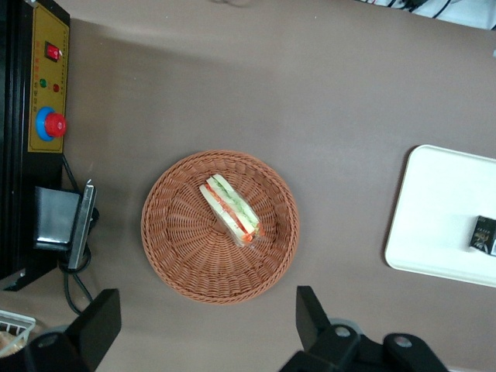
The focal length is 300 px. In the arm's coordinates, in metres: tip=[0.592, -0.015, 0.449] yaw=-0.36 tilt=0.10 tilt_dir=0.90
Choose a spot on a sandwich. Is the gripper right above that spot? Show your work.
Sandwich: at (230, 211)
Going straight down, the gripper lands at: (235, 206)
Offset right in the picture: about -0.009 m
Offset up in the picture: about -0.009 m
Picture right, in the arm's axes = (cos(yaw), sin(yaw)) = (cos(-0.36), sin(-0.36)) = (0.936, -0.352)
Picture up, in the arm's axes = (-sin(yaw), cos(yaw)) = (0.352, 0.936)
Move = offset right * picture right + offset up * picture up = -0.009 * (0.936, -0.352) + (-0.009) * (0.352, 0.936) = (-0.012, -0.005) m
Goal = tip + move = (0.592, -0.015) + (-0.012, -0.005) = (0.580, -0.020) m
Distance to move = sqrt((-0.012)^2 + (-0.005)^2) = 0.013 m
Lined up (within 0.02 m)? 0.013 < 0.02, so yes
